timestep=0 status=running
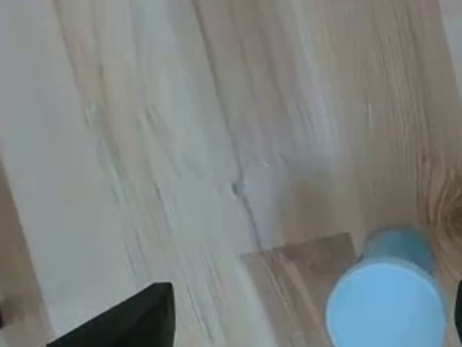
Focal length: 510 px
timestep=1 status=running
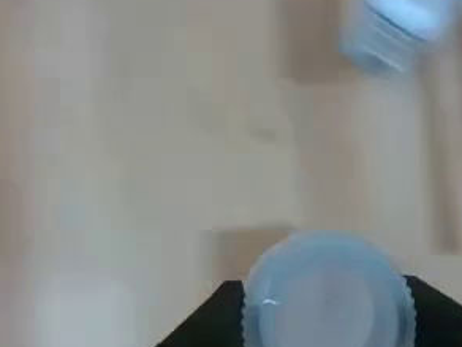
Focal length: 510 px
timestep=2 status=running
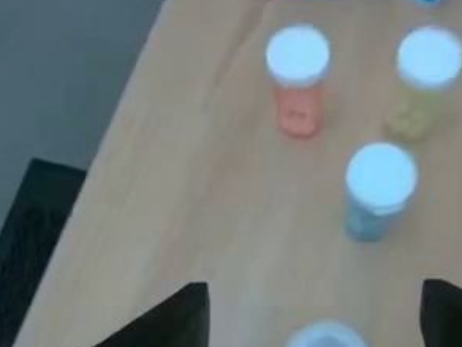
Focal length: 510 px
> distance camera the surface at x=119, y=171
around 275 millimetres
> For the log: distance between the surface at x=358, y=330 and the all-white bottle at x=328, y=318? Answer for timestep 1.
around 6 millimetres
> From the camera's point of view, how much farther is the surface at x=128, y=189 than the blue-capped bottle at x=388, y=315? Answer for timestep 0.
around 91 millimetres
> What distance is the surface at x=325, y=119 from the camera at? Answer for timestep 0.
around 171 millimetres
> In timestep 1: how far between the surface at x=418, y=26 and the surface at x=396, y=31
around 11 millimetres
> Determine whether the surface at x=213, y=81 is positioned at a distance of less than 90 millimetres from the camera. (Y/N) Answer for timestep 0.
N
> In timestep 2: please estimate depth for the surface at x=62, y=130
around 1372 millimetres
